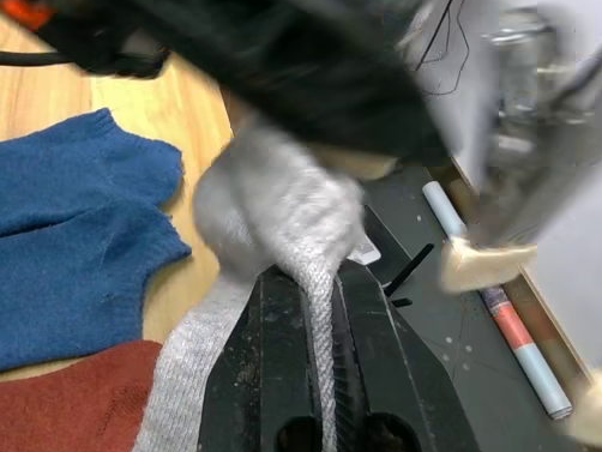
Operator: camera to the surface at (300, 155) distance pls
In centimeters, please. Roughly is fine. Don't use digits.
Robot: ten centimetres
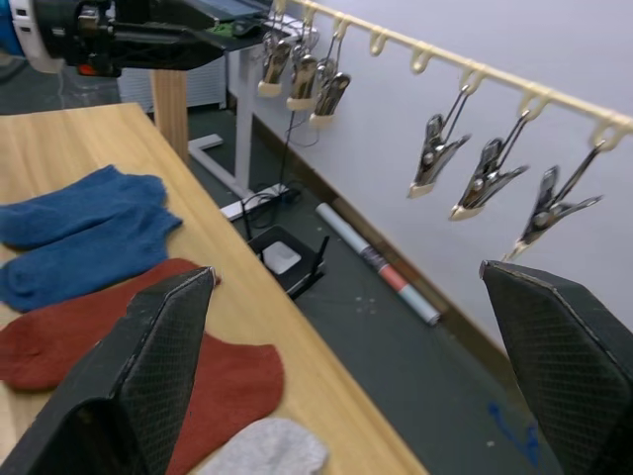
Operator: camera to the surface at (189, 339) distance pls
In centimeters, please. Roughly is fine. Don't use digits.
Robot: nine centimetres
